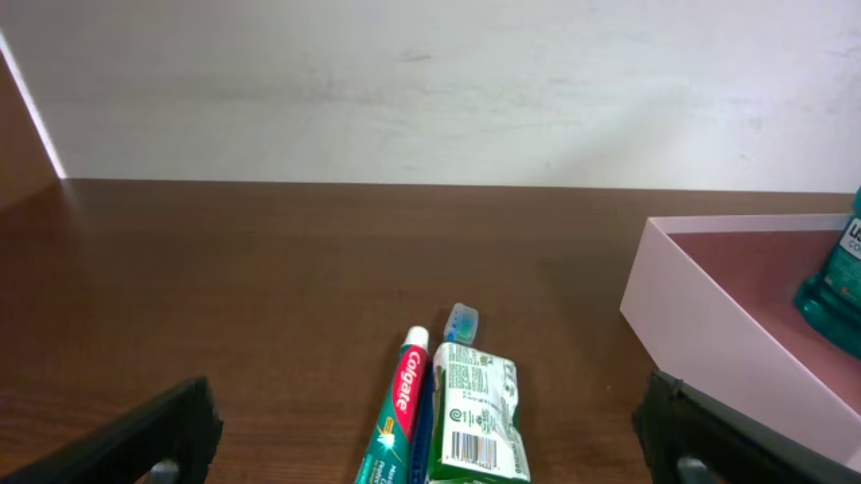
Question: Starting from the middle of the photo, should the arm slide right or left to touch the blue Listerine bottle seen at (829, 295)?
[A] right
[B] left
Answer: A

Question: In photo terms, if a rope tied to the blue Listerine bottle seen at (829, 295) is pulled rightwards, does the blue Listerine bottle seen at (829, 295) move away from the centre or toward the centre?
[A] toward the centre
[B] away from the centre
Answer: B

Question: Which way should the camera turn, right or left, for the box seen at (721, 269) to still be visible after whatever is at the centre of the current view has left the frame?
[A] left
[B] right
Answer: B

